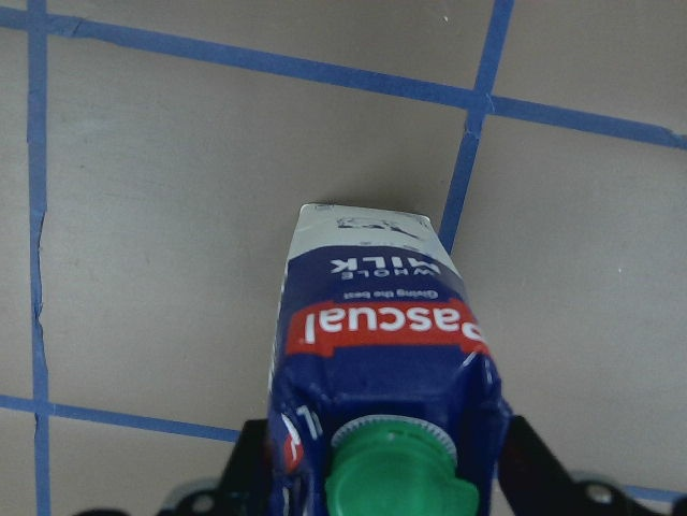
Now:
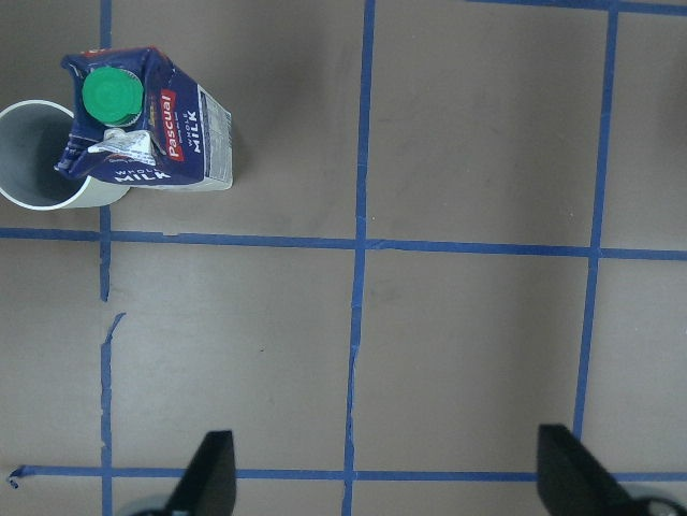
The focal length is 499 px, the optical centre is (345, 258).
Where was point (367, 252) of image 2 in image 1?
[51, 38]
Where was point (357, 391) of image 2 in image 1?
[47, 286]
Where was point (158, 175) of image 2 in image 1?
out of view
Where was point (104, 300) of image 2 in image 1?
out of view
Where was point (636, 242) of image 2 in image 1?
[562, 94]
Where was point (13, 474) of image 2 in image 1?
out of view
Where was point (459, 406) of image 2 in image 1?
[217, 334]
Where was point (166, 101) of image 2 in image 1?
out of view
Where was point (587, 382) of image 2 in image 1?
hidden
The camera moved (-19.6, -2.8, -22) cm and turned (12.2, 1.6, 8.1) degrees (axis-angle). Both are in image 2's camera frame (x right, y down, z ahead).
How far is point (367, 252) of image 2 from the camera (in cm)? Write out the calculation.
In image 1: (51, 38)
Lens distortion: small
Corrected for the turn = (51, 38) rotated by (-12.2, -1.6, -8.1) degrees = (30, 194)
Disparity in x = 30 - 367 = -337 px
Pixels from centre = 30 - 345 = -315 px
Depth = (focal length * move right - pixels from centre * move ahead) / disparity = (499 * (-19.6) - (-315) * (-22)) / (-337) = (-9780.4 - 6930) / (-337) = -16710.4 / (-337) = 49.6 cm
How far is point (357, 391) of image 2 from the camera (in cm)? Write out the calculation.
In image 1: (47, 286)
Lens distortion: small
Corrected for the turn = (47, 286) rotated by (-12.2, -1.6, -8.1) degrees = (29, 443)
Disparity in x = 29 - 357 = -328 px
Pixels from centre = 29 - 345 = -316 px
Depth = (focal length * move right - pixels from centre * move ahead) / disparity = (499 * (-19.6) - (-316) * (-22)) / (-328) = (-9780.4 - 6952) / (-328) = -16732.4 / (-328) = 51.0 cm
